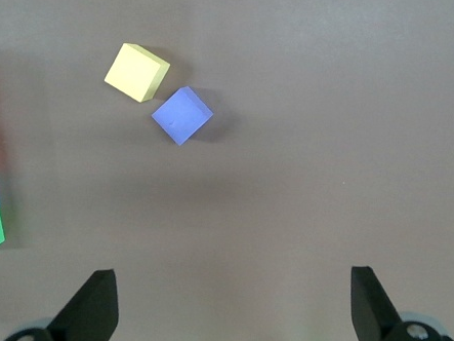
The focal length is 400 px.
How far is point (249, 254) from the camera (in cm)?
66.9
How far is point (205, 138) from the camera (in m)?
0.636
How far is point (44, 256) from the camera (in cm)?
67.7
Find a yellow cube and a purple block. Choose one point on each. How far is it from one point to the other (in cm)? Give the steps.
Yellow cube: at (136, 72), depth: about 56.0 cm
Purple block: at (181, 115), depth: about 57.0 cm
Gap in the image plane: about 8.7 cm
Depth gap = 57.0 - 56.0 = 1.0 cm
Distance = sqrt(gap in the image plane^2 + depth gap^2) = sqrt(8.7^2 + 1.0^2) = 8.8 cm
